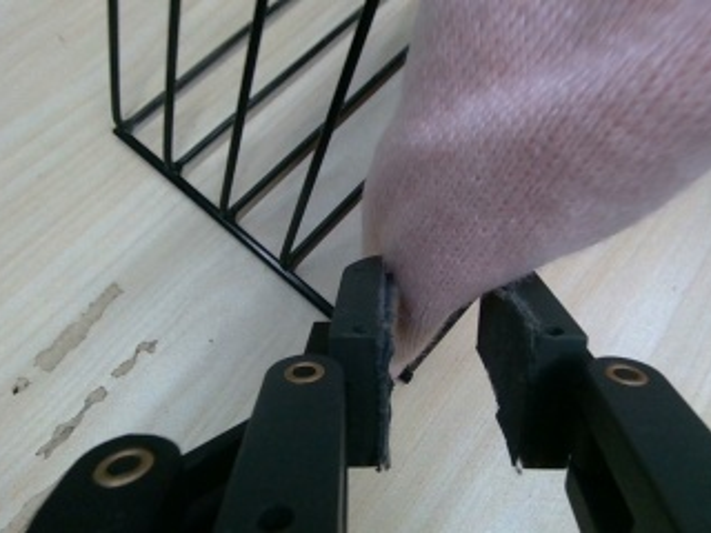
<question>Figure out whether the point at (185, 112) or the point at (214, 354) is nearer the camera.</question>
<answer>Going with the point at (214, 354).</answer>
<question>the depth at the point at (501, 254)?</question>
<answer>I'd say 2.8 in.</answer>
<question>Are the camera and the point at (521, 400) separated by more than 1.5 in? (yes/no)</question>
<answer>Yes.</answer>
<question>I'm wondering how far the point at (445, 220) is from the point at (596, 87).</question>
<answer>Just about 1.1 in.</answer>
<question>Report the depth value at the point at (596, 87).</question>
<answer>Roughly 2.4 in from the viewpoint.</answer>
<question>Find the distance between the point at (514, 87) and the camera.</question>
<answer>2.8 in from the camera.</answer>
<question>Distance of the point at (445, 220) from the lens?</question>
<answer>Its depth is about 2.9 in.</answer>
